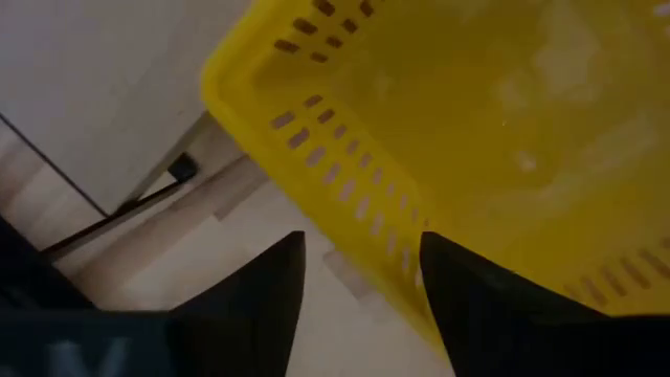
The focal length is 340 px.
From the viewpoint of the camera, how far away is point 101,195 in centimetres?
10.4

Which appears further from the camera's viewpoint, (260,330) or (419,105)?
(419,105)

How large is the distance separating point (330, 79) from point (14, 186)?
165 millimetres

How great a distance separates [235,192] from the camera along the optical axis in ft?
0.487

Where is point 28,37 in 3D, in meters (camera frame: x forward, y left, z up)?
(0.093, 0.085, 0.043)

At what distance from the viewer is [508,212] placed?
0.132 metres

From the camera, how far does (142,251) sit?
0.165 m

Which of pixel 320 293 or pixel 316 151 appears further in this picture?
pixel 320 293

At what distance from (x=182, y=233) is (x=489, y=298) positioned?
0.137 meters

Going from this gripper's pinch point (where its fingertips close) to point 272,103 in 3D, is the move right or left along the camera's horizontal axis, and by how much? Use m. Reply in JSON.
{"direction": "left", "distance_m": 0.028}

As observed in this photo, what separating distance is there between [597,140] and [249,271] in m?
0.127

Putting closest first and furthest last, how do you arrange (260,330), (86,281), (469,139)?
(260,330)
(469,139)
(86,281)

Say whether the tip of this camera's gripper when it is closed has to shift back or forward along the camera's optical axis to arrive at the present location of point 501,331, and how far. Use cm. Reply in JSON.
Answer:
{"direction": "back", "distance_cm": 4.4}

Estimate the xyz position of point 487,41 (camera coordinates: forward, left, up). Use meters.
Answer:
(0.115, -0.051, 0.051)

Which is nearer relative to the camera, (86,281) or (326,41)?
(326,41)

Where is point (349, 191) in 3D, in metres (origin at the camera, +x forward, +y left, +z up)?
(0.102, -0.003, 0.000)

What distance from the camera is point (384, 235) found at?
0.103m

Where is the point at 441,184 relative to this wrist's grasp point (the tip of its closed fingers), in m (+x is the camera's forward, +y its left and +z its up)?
(0.022, -0.030, 0.022)

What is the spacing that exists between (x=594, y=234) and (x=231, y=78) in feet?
0.461

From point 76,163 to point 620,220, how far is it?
0.189 meters

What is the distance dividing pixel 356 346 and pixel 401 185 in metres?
0.089

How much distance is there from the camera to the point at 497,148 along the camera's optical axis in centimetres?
12.5

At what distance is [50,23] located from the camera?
0.298ft

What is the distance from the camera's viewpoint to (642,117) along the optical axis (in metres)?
0.116

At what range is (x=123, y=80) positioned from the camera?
9.3cm

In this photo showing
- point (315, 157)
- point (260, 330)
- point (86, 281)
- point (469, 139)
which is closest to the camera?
point (260, 330)

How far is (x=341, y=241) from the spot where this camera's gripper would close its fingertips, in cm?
2.2
